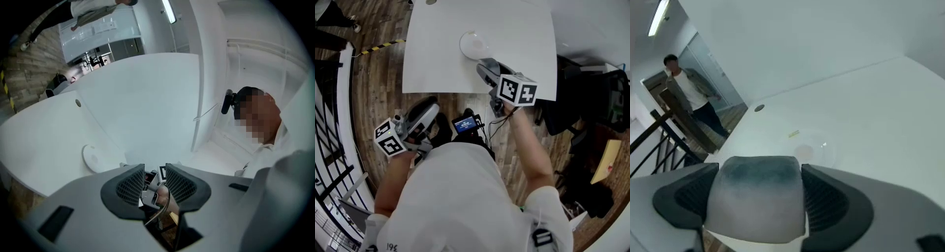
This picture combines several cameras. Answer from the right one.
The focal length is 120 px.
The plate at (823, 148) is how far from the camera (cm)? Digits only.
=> 29.2
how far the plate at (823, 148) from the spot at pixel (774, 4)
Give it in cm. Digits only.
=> 55.5
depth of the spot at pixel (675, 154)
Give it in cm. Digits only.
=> 262.8
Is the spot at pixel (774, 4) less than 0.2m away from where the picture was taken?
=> Nope
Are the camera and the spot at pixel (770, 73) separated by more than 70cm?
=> Nope
